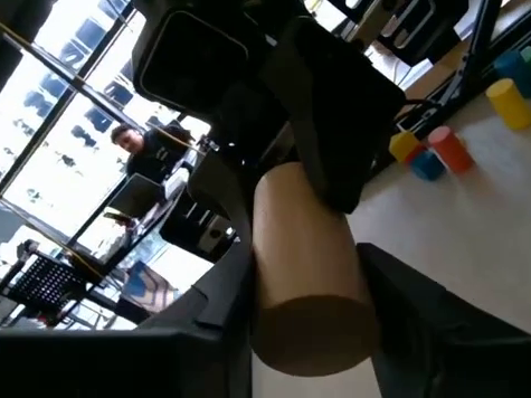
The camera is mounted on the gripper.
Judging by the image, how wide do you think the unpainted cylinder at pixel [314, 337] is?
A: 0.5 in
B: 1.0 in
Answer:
B
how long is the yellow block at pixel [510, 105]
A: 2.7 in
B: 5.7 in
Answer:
A
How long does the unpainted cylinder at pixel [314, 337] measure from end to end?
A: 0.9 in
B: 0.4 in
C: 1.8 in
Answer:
C
